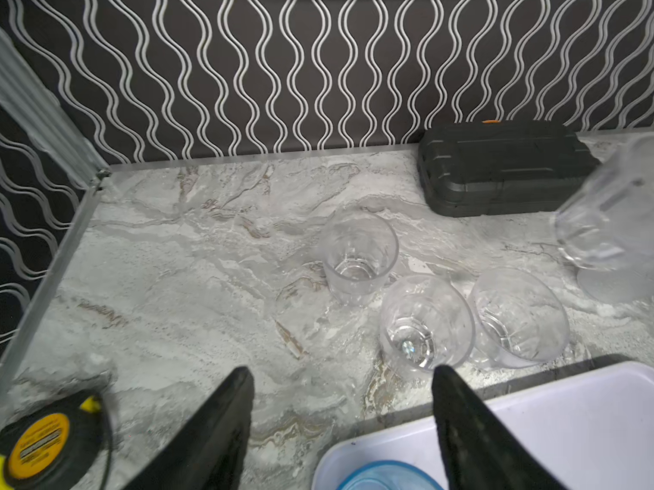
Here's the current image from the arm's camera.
Input: What's the approach-axis offset to the black case at pixel [511, 166] from the fingertips? Tell me briefly.
Output: Looks like 33.3 cm.
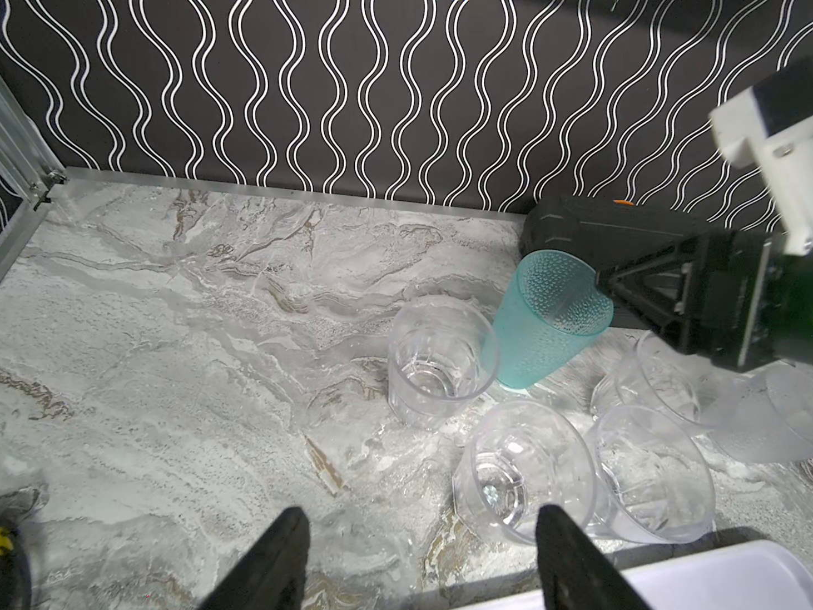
Input: What's the approach-axis offset to the tall blue tumbler from the fingertips? Tell me briefly.
Output: Looks like 19.4 cm.
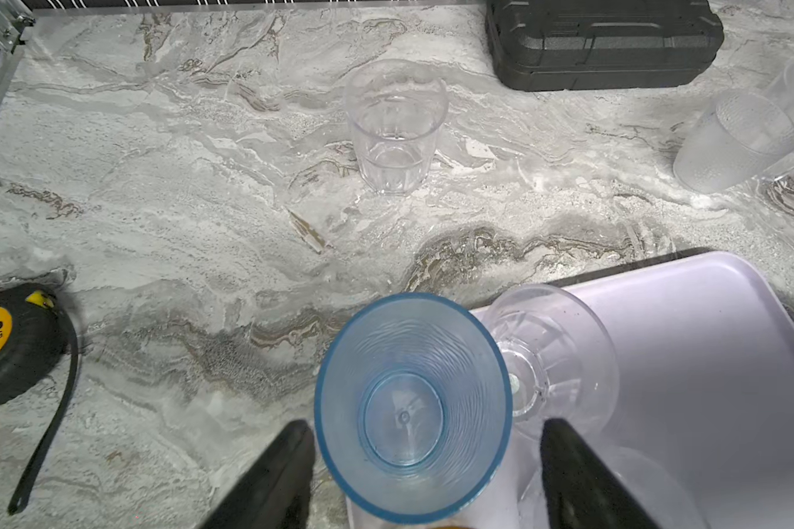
Input: What's the approach-axis offset to the black case at pixel [585, 25] from the fingertips? Tell me briefly.
Output: Looks like 39.0 cm.
